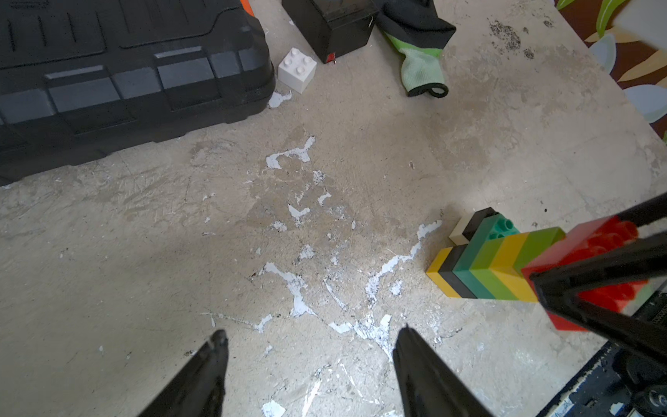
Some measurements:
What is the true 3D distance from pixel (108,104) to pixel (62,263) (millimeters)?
Approx. 126 millimetres.
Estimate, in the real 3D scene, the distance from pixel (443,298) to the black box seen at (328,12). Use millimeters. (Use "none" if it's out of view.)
Approx. 303 millimetres.
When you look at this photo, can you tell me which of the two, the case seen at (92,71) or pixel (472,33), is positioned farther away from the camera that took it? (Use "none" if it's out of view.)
Pixel (472,33).
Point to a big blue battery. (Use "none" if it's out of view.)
none
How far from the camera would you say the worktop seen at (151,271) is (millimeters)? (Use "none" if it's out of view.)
Approx. 208 millimetres.
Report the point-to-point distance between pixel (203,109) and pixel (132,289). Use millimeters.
Approx. 149 millimetres.
